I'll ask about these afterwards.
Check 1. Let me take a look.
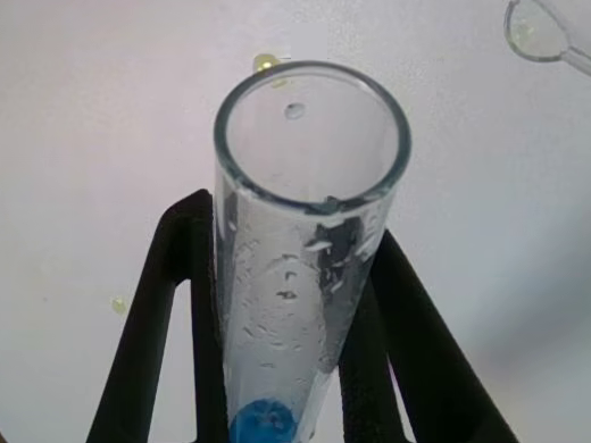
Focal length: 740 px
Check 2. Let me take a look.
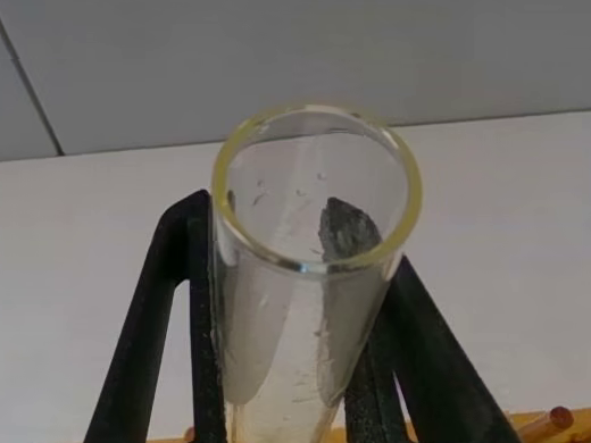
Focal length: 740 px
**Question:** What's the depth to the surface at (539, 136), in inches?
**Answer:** About 15.6 inches.

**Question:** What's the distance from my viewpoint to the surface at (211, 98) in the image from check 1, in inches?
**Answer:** About 11.3 inches.

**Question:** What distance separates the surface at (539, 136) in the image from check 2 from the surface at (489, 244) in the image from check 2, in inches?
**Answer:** 2.8 inches or so.

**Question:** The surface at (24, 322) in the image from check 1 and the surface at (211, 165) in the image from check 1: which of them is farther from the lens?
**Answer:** The surface at (24, 322) in the image from check 1 is the more distant one.

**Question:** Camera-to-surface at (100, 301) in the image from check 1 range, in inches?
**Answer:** About 13.8 inches.

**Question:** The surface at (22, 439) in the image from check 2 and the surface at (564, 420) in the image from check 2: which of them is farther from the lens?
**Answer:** It would be the surface at (22, 439) in the image from check 2.

